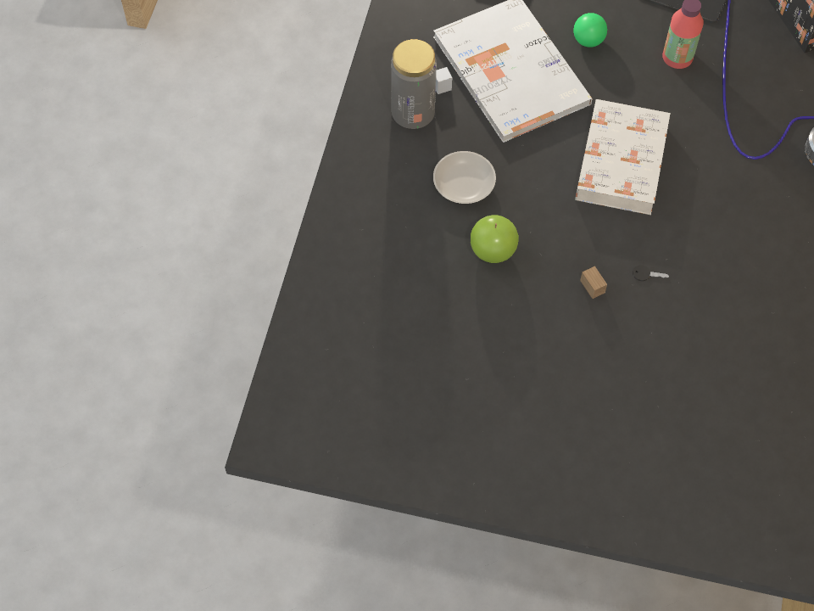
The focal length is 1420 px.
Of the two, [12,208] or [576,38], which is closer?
[576,38]

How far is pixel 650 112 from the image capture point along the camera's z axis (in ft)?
7.577

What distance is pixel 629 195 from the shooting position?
2.233 meters

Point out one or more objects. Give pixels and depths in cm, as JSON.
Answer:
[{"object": "bottle", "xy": [683, 35], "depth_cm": 231.9}, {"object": "book", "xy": [511, 69], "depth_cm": 237.0}]

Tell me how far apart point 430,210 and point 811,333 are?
61.9 centimetres

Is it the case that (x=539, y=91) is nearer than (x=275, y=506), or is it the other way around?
(x=539, y=91)

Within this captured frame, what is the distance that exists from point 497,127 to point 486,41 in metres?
0.174

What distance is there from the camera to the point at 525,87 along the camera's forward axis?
7.716 feet

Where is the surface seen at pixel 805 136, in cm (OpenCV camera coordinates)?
(65.6, -27.8, 233.0)

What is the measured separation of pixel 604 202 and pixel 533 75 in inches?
10.42

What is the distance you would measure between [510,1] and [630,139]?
0.351 meters

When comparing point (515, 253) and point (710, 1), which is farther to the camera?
point (710, 1)

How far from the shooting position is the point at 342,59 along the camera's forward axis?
330.8 centimetres

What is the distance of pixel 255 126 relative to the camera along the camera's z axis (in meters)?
3.218

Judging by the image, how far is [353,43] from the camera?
131.12 inches

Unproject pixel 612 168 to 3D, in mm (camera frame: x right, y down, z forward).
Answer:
(328, -218, 2257)

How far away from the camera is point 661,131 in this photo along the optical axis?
2.291 metres

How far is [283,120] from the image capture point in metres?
3.225
